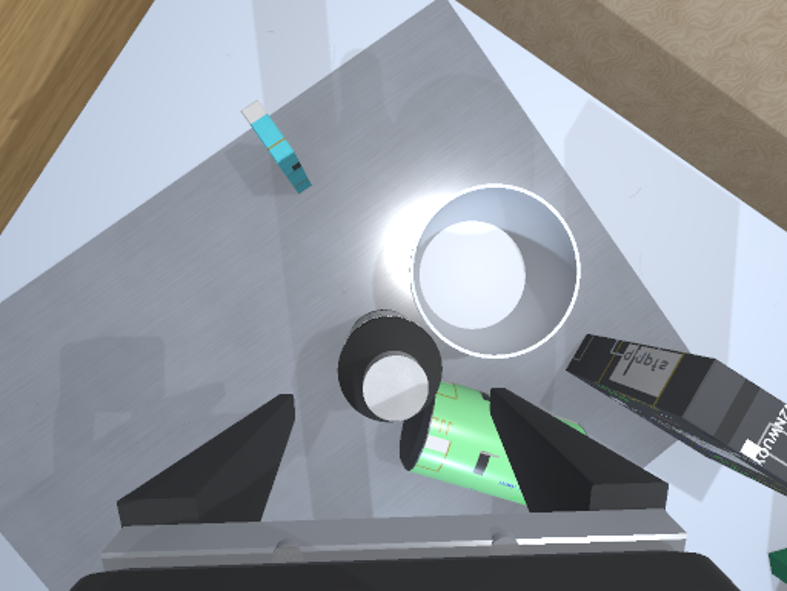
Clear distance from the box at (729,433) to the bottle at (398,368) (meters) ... 0.123
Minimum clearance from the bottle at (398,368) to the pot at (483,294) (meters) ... 0.004
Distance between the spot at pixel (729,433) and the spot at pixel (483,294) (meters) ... 0.159
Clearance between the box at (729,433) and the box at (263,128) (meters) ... 0.255
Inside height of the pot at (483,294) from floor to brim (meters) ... 0.051
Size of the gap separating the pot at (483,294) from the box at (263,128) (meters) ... 0.089
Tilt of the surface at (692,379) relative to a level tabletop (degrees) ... 89
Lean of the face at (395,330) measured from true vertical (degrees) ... 34
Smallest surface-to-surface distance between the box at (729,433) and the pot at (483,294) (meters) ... 0.054
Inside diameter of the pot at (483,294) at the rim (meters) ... 0.108
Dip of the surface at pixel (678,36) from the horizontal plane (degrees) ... 90
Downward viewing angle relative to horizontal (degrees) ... 86
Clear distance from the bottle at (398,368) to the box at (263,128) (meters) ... 0.108
